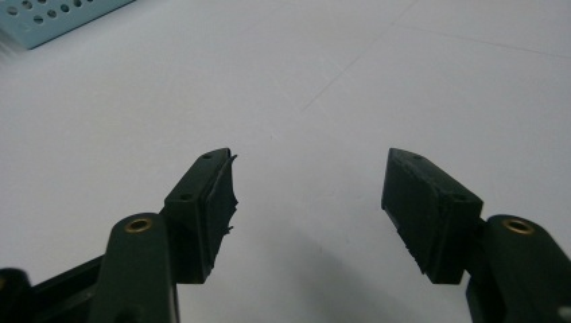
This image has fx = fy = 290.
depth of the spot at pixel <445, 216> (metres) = 0.072
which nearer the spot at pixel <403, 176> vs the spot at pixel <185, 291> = spot at pixel <403, 176>
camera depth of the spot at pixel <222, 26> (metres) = 0.292
